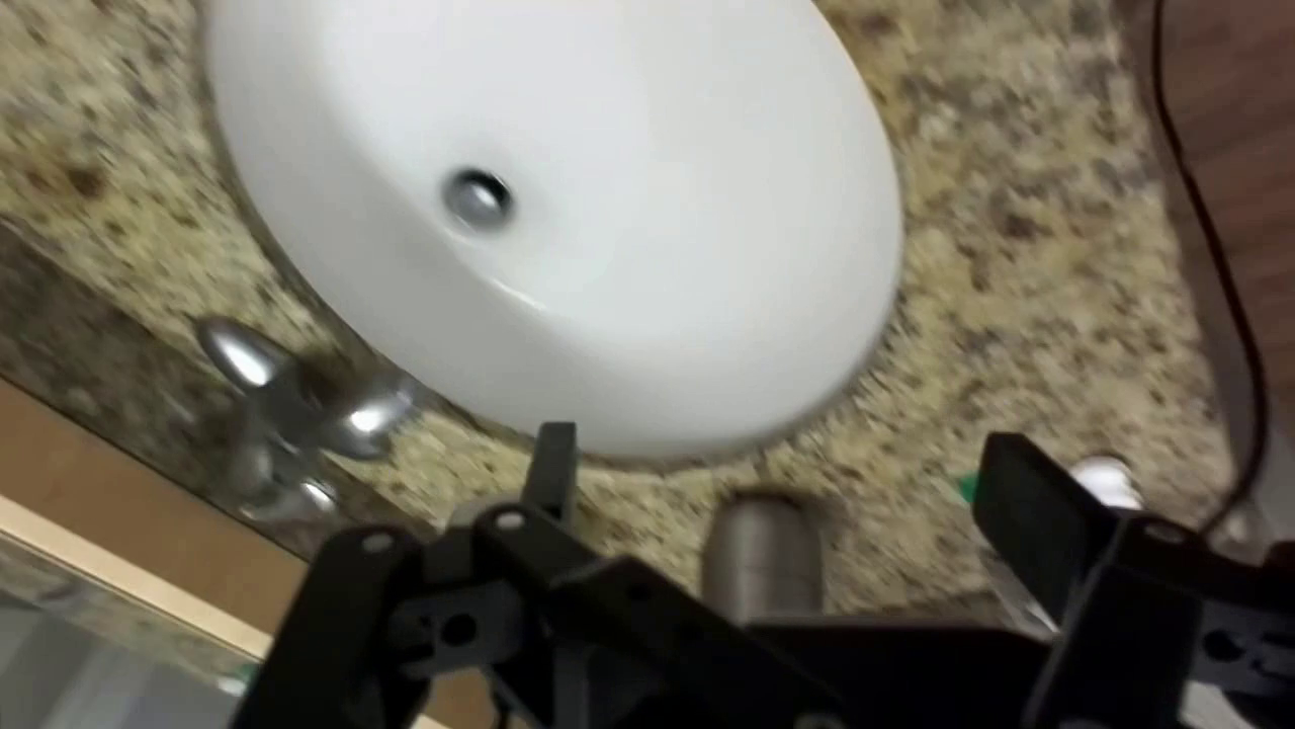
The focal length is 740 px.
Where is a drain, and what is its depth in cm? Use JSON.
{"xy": [473, 193], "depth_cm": 41.2}
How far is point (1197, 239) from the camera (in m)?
0.361
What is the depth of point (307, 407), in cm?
46.0
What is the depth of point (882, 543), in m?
0.570
